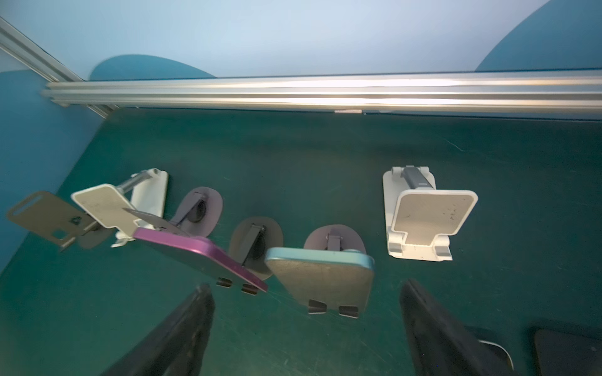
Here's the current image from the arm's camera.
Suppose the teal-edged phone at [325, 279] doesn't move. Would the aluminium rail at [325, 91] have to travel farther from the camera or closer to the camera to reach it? Closer
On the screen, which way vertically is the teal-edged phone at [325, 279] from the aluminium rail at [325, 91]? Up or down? Down
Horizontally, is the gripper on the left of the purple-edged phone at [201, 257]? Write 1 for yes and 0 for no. 0
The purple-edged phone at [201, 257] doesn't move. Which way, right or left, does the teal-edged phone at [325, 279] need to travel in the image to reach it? Left
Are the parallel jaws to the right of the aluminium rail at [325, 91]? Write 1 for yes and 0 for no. 0
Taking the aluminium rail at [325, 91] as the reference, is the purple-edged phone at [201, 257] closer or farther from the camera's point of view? Closer
